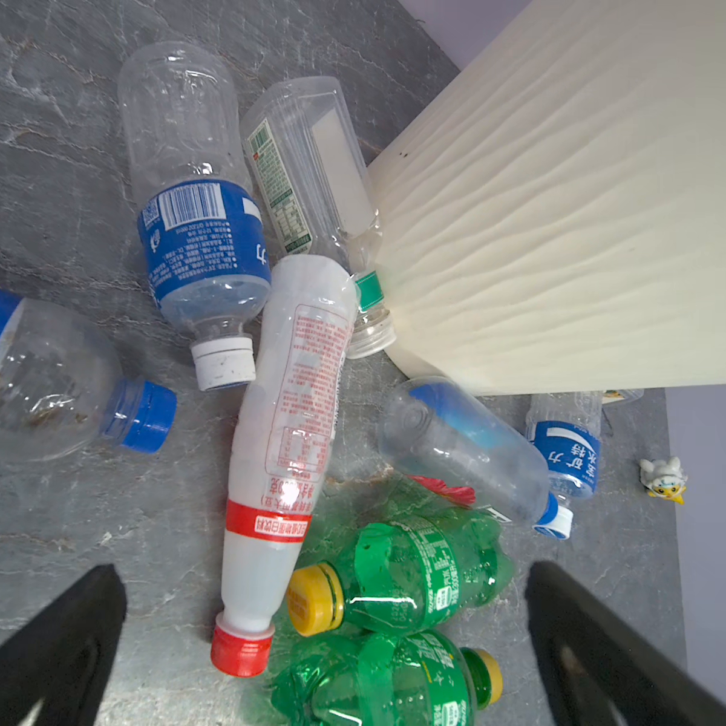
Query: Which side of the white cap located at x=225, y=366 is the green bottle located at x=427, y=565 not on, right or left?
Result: left
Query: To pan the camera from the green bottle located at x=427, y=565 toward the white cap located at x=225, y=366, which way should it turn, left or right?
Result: left
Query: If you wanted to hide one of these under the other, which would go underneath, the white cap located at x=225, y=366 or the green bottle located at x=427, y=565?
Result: the white cap
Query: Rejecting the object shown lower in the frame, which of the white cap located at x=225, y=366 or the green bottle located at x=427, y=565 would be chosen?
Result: the white cap
